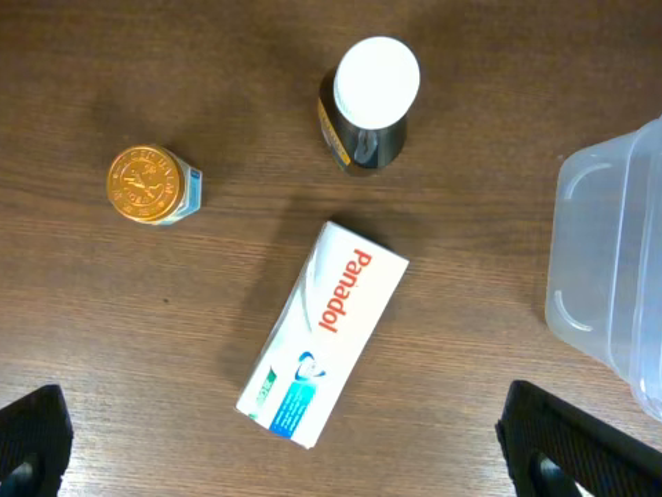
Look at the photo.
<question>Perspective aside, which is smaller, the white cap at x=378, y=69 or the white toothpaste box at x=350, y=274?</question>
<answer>the white cap</answer>
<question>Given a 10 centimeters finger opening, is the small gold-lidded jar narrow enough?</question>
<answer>yes</answer>
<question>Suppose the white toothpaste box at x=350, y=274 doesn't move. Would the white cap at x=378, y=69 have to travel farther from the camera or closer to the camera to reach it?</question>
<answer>farther</answer>
